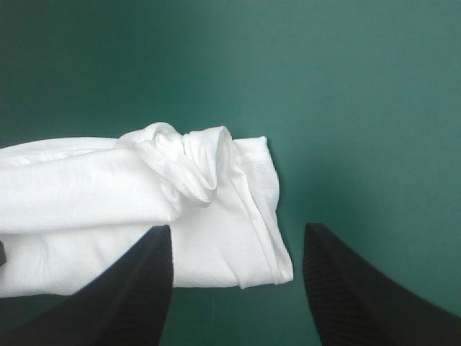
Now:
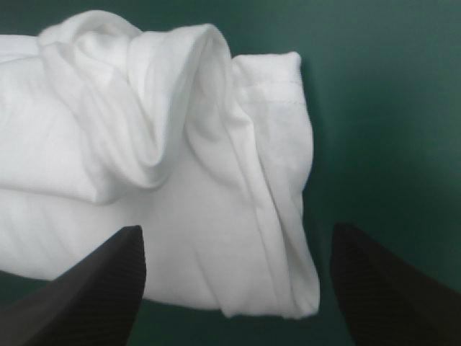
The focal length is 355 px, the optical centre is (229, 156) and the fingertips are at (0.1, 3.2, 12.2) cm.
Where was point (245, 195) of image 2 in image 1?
[245, 214]
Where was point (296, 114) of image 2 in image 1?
[268, 167]
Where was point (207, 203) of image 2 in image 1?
[224, 221]
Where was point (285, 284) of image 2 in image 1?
[274, 261]
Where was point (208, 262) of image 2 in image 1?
[227, 255]
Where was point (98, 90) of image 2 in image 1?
[173, 161]
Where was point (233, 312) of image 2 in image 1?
[246, 283]
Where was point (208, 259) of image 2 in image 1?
[227, 254]
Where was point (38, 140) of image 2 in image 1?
[122, 194]
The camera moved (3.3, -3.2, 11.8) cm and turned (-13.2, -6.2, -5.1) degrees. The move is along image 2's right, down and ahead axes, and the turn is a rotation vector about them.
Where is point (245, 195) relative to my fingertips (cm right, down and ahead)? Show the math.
Same point in image 1: (245, 214)
Lens distortion: small
Without the rotation = (245, 214) rotated by (13.2, 6.2, 5.1) degrees = (282, 135)
Shift in y = 135 − 195 = -60 px
Pixels from centre = 135 − 156 = -21 px
Depth = (focal length × move down − pixels from centre × move ahead) / shift = (355 × (-3.2) − (-21) × 11.8) / (-60) = (-1136 − (-247.8)) / (-60) = -888.2 / (-60) = 14.8 cm
Right of the camera = (x − centre x) × depth / focal length = (245 − 229) × 14.8 / 355 = 0.7 cm
Down from the camera = (y − centre y) × depth / focal length = (195 − 156) × 14.8 / 355 = 1.6 cm
From the fingertips = (right, down, depth) − fingertips = (0.7, 1.6, 14.8) − (0.1, 3.2, 12.2) = (0.6, -1.6, 2.6) cm
Would the fingertips close on that exact spot? no
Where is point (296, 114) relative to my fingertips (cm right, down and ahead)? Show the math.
Same point in image 1: (268, 167)
Lens distortion: small
Without the rotation = (268, 167) rotated by (13.2, 6.2, 5.1) degrees = (311, 89)
Shift in y = 89 − 114 = -25 px
Pixels from centre = 89 − 156 = -67 px
Depth = (focal length × move down − pixels from centre × move ahead) / shift = (355 × (-3.2) − (-67) × 11.8) / (-25) = (-1136 − (-790.6)) / (-25) = -345.4 / (-25) = 13.8 cm
Right of the camera = (x − centre x) × depth / focal length = (296 − 229) × 13.8 / 355 = 2.6 cm
Down from the camera = (y − centre y) × depth / focal length = (114 − 156) × 13.8 / 355 = -1.6 cm
From the fingertips = (right, down, depth) − fingertips = (2.6, -1.6, 13.8) − (0.1, 3.2, 12.2) = (2.5, -4.8, 1.6) cm
Would the fingertips close on that exact spot? no
